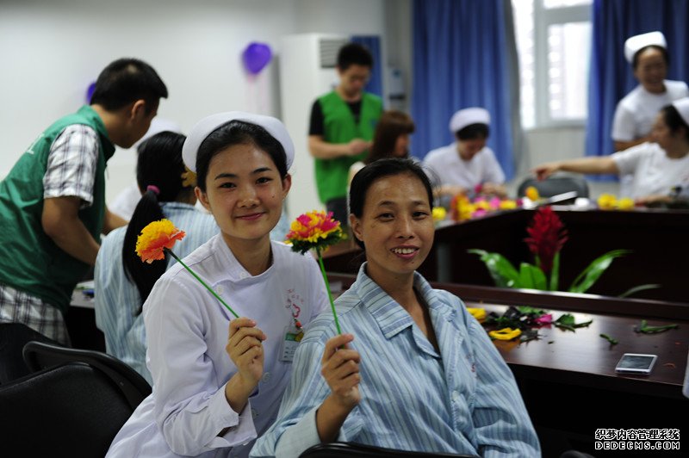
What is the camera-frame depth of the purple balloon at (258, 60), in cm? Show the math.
Edge pixels: (256, 41), (256, 75)
Physical size across the line of sight ≈ 28.3 cm
Size in the image = 75 - 41 = 34 px
Focal length ≈ 790 px
Depth = focal length * physical size / size in the image = 790 * 28.3 / 34 = 657.6 cm
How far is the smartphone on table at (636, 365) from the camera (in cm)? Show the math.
Edge pixels: (617, 363), (654, 365)
Physical size across the line of sight ≈ 8.4 cm
Size in the image = sqrt((654 - 617)^2 + (365 - 363)^2) = 37 px
Depth = focal length * physical size / size in the image = 790 * 8.4 / 37 = 179.4 cm
